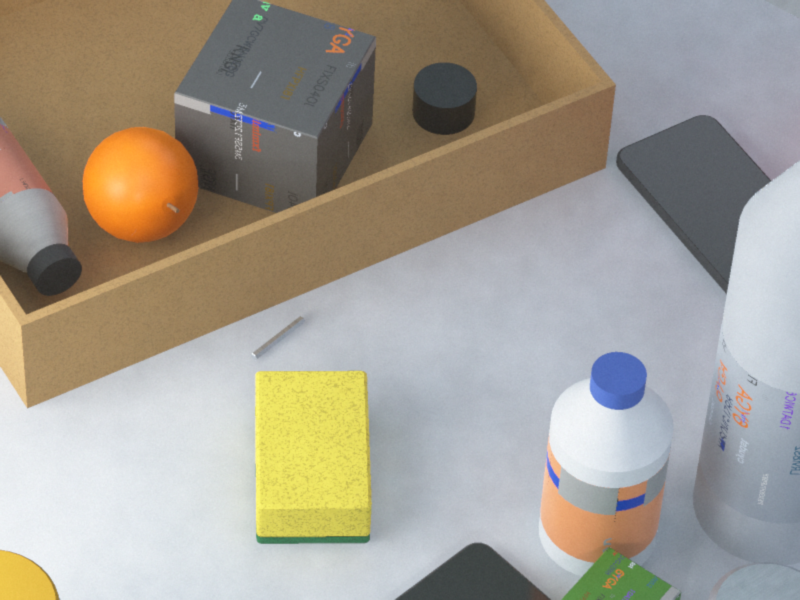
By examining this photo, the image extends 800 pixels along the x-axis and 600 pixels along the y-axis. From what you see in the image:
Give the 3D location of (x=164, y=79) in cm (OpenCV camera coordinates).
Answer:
(-14.9, -14.0, 214.3)

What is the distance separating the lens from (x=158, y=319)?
197.7 centimetres

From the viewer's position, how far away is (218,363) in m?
1.998

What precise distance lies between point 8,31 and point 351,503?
0.455m

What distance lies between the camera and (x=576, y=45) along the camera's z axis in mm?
2074

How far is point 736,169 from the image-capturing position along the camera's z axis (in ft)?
6.901

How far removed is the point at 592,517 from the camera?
1.865m

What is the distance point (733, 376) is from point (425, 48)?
1.421 feet

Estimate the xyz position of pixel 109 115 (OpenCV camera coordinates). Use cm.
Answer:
(-18.2, -11.6, 212.1)

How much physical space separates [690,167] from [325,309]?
0.253 meters

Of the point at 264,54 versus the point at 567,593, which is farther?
the point at 264,54

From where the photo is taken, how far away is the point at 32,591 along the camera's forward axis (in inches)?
69.79

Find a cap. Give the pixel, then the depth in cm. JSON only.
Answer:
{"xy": [444, 98], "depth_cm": 210.6}

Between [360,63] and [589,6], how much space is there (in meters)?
0.219

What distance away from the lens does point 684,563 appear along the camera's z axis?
1916 mm

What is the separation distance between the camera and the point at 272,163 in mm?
2039

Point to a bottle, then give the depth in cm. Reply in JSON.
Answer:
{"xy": [605, 466], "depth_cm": 183.1}

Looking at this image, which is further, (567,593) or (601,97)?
(601,97)

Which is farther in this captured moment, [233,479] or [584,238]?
[584,238]
